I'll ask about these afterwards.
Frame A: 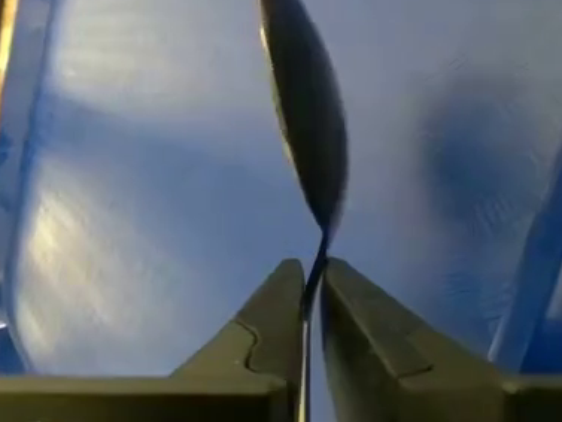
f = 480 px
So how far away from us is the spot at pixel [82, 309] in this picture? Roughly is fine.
about 28 centimeters
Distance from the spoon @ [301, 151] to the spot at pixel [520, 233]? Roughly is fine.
about 5 centimeters
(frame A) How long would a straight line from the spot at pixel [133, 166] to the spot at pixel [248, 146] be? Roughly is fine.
about 9 centimeters
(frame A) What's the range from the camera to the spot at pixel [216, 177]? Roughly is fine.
about 19 centimeters
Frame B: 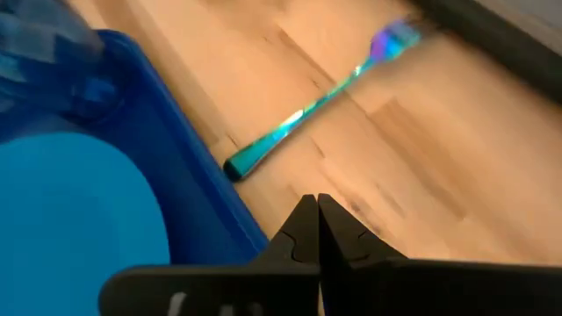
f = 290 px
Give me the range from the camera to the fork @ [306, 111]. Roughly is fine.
about 21 centimeters
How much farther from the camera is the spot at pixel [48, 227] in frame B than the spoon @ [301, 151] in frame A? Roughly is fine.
13 centimeters
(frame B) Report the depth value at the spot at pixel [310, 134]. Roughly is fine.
about 20 centimeters
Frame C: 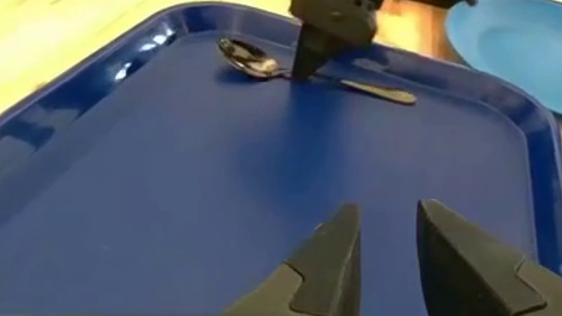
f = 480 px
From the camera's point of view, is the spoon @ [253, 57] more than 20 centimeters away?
yep
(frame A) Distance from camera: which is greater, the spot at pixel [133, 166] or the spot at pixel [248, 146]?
the spot at pixel [133, 166]
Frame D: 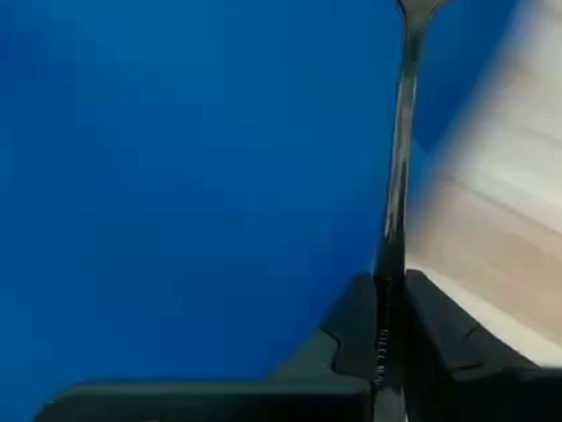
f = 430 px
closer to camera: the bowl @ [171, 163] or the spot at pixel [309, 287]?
the spot at pixel [309, 287]
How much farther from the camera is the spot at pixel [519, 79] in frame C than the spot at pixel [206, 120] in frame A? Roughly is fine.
25 centimeters
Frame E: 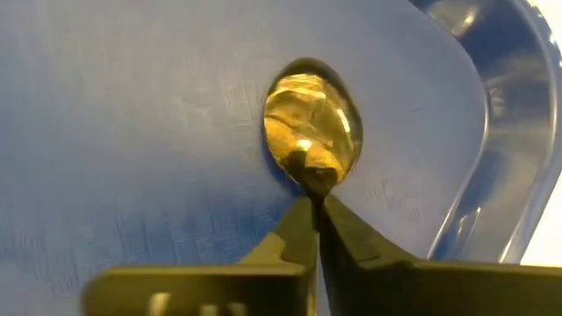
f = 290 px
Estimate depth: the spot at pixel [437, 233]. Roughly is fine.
about 12 centimeters
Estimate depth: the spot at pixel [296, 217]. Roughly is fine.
about 8 centimeters
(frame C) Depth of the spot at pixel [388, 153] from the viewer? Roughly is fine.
about 34 centimeters
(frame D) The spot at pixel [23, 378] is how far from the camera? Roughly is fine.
about 23 centimeters
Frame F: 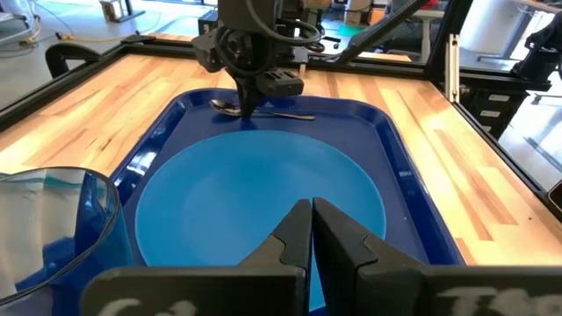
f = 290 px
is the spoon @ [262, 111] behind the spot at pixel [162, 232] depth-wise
yep
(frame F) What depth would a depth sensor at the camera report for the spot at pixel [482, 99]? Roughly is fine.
about 68 centimeters
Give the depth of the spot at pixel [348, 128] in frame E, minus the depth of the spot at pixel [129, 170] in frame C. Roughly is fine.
-19 centimeters
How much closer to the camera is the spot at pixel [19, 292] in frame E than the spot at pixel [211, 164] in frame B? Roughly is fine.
9 centimeters
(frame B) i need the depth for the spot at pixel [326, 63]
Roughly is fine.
about 22 centimeters
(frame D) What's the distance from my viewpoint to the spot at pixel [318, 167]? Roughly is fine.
about 18 centimeters
